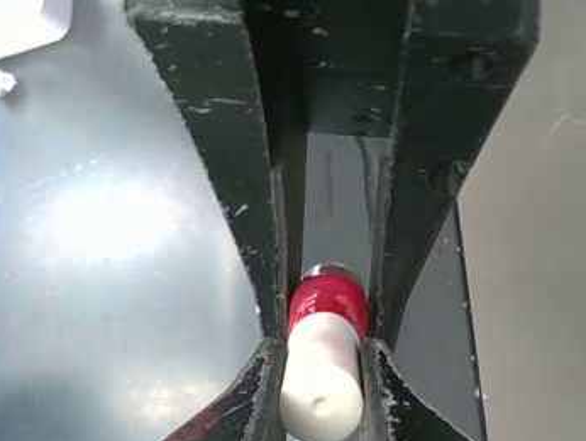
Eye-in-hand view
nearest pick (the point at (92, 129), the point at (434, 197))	the point at (434, 197)
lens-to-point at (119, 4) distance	25.2 inches
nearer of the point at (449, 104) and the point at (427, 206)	the point at (449, 104)
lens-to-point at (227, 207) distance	6.1 inches
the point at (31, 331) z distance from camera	23.0 inches
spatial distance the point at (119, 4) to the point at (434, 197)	22.2 inches
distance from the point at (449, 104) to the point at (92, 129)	21.0 inches
